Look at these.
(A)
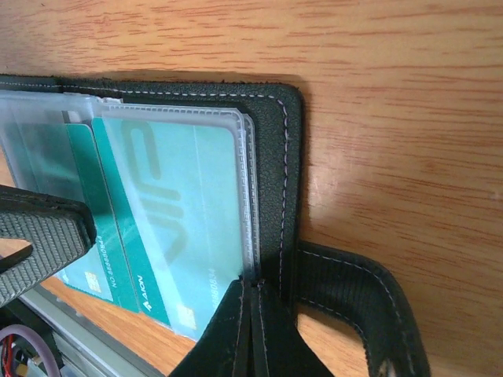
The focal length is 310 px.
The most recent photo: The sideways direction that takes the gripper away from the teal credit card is right.
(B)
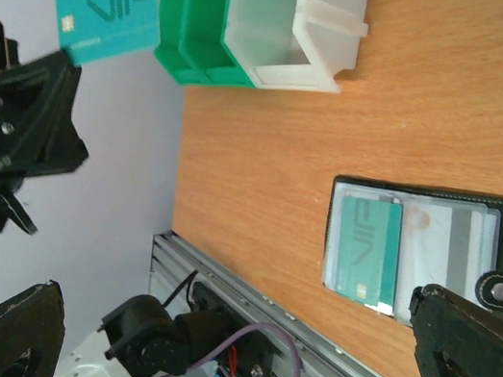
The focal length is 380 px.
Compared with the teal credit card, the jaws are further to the right in the image.
